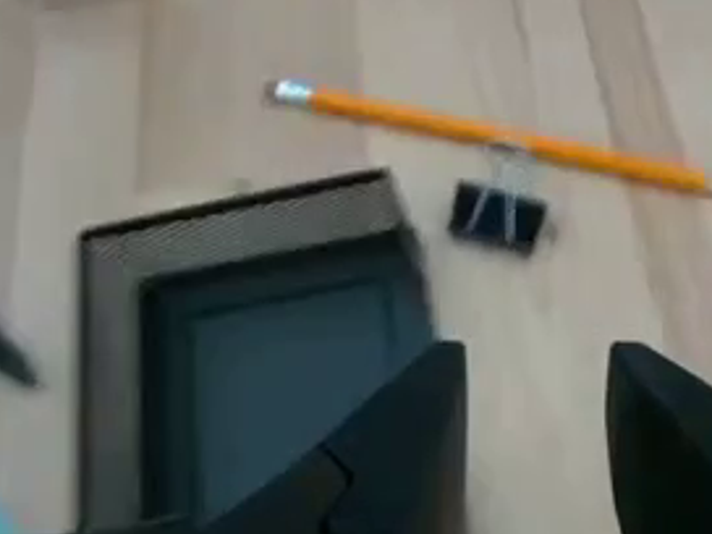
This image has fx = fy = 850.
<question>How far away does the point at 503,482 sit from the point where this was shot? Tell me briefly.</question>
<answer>Estimated at 0.279 metres.</answer>
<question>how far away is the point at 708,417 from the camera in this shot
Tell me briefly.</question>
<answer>About 0.078 metres from the camera.</answer>
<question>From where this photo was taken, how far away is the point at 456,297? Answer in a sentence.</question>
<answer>It's roughly 0.308 metres from the lens.</answer>
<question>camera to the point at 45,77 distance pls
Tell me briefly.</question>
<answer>Depth: 0.387 metres.</answer>
